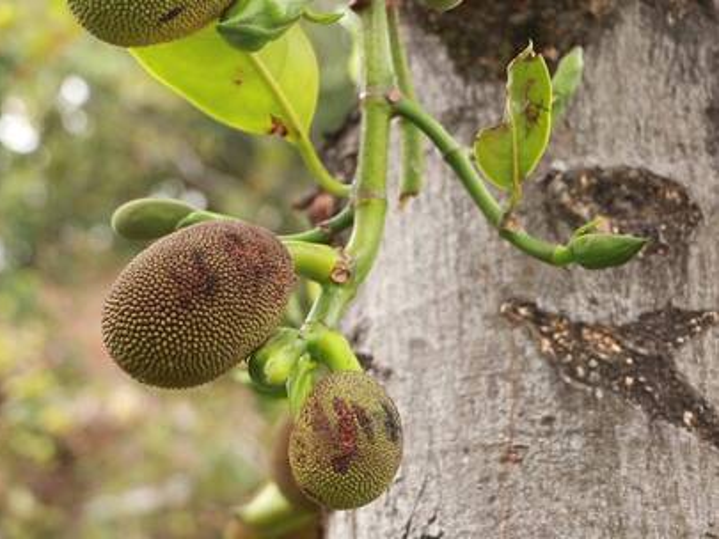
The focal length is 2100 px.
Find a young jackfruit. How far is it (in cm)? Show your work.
Pixel: (197, 304)
Opposite edges: (112, 357), (283, 247)
Apparent span = sqrt((283 - 112)**2 + (357 - 247)**2) = 203 px
Real span ~ 8.1 cm
Distance from the camera = focal length * real span / apparent span = 2100 * 8.1 / 203 = 83.8 cm
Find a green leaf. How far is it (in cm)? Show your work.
Pixel: (240, 78)
Opposite edges: (134, 55), (316, 94)
Apparent span = sqrt((316 - 134)**2 + (94 - 55)**2) = 186 px
Real span ~ 9.3 cm
Distance from the camera = focal length * real span / apparent span = 2100 * 9.3 / 186 = 105.0 cm
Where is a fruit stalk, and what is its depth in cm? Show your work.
Pixel: (478, 185)
Opposite edges: (400, 98), (553, 265)
Apparent span = sqrt((553 - 400)**2 + (265 - 98)**2) = 226 px
Real span ~ 10.1 cm
Distance from the camera = focal length * real span / apparent span = 2100 * 10.1 / 226 = 93.8 cm
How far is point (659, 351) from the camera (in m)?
0.987
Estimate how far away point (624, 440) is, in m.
0.953
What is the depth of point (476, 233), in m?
1.063
